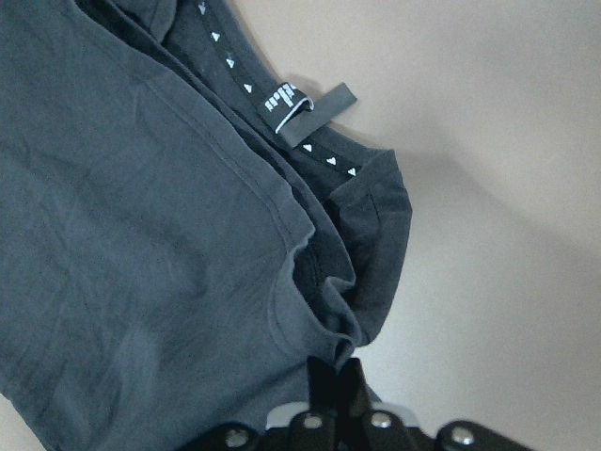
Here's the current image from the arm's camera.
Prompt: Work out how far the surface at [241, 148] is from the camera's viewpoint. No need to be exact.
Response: 285 mm

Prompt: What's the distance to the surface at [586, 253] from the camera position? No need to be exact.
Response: 262 mm

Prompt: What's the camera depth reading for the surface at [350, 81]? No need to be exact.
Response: 285 mm

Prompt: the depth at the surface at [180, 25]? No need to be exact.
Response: 301 mm

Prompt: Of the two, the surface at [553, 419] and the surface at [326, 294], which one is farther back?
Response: The surface at [553, 419]

